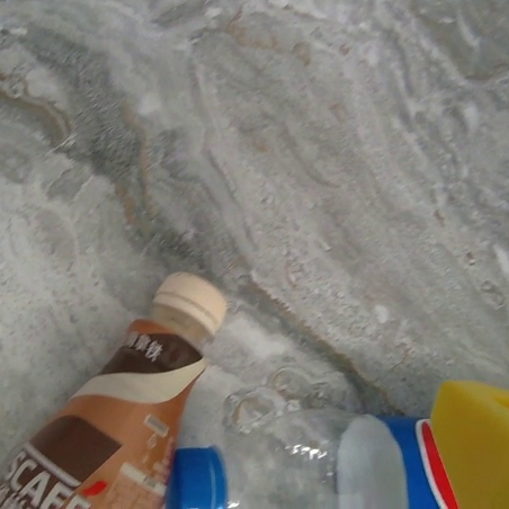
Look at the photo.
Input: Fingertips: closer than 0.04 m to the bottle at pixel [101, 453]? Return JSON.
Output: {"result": false}
